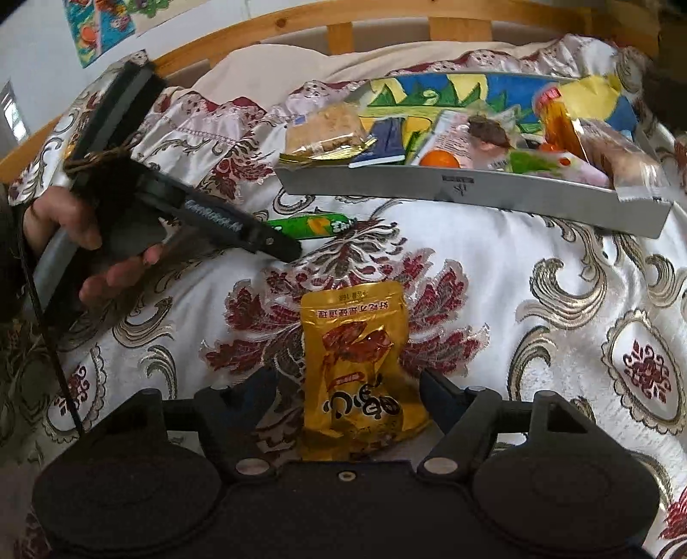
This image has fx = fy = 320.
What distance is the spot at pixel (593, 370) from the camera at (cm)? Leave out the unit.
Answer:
13.5
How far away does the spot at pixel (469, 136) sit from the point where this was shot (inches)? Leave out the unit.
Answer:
9.7
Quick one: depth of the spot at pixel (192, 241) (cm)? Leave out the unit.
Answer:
26.2
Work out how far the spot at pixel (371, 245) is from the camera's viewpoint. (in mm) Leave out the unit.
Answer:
208
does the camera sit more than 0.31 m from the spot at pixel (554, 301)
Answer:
No.
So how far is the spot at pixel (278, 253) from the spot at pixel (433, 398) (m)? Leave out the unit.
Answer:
0.136
